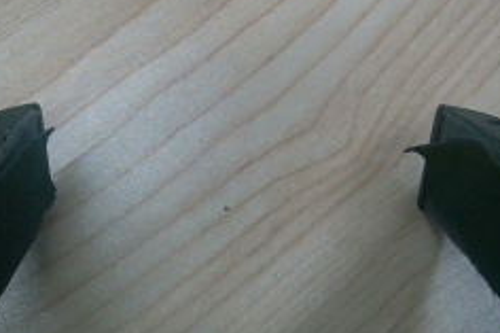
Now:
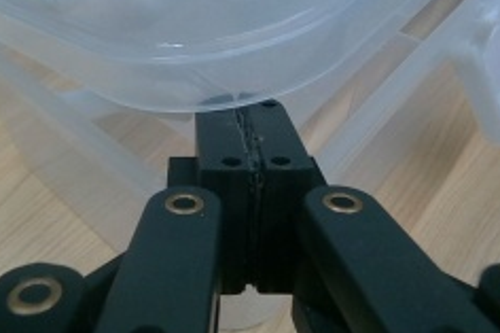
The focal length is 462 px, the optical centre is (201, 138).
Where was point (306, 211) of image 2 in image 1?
on the gripper
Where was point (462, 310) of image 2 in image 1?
on the gripper
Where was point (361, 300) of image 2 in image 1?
on the gripper
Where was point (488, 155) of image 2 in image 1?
out of view
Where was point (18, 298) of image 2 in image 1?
on the gripper
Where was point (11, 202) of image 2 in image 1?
out of view
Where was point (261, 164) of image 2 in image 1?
on the gripper
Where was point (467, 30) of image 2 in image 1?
out of view
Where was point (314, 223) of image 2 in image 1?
on the gripper
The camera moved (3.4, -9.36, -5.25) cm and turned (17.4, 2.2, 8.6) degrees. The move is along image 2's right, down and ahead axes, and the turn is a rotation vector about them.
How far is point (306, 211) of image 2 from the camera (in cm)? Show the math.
In image 1: it moves with the camera, so can't triangulate
Estimated depth ≈ 7.7 cm
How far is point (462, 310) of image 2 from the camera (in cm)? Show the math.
In image 1: it moves with the camera, so can't triangulate
Estimated depth ≈ 5.4 cm
